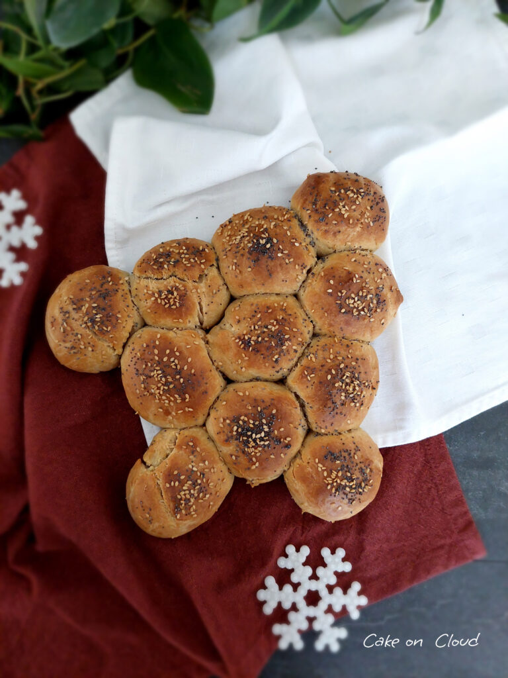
**For the log: distance between the white snowflake ornament at [300, 602] and the baked bun at [91, 318]? Tell me briefly.**
It's about 255 mm.

**How far away does point [502, 448] sit from the point where this was shot? Tell me briefly.**
Estimated at 553 mm.

**Quick one: depth of the green leaf at [175, 67]? Tell me briefly.**
I'd estimate 541 mm.

